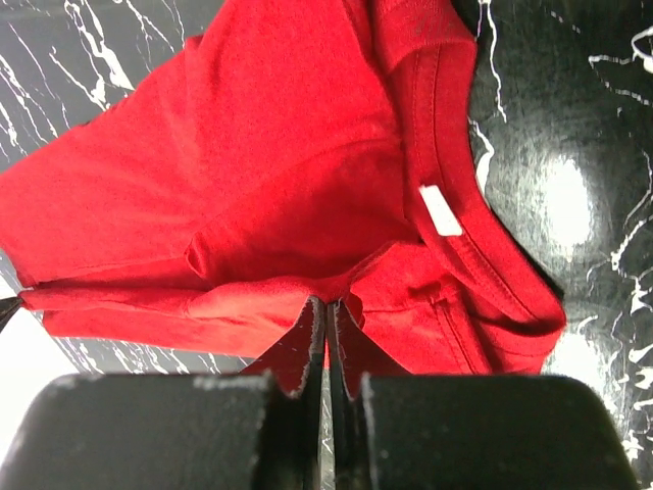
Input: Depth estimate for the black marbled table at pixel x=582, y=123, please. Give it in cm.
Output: It's about 16.1 cm away.
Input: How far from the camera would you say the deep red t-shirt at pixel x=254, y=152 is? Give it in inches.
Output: Around 9.5 in.
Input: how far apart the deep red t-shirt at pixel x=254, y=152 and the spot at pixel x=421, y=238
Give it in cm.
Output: That's roughly 11.1 cm.
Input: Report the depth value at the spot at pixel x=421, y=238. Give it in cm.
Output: It's 22.0 cm away.
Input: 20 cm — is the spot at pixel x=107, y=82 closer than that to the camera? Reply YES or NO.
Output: NO.
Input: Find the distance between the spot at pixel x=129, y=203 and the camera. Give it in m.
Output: 0.334 m from the camera.
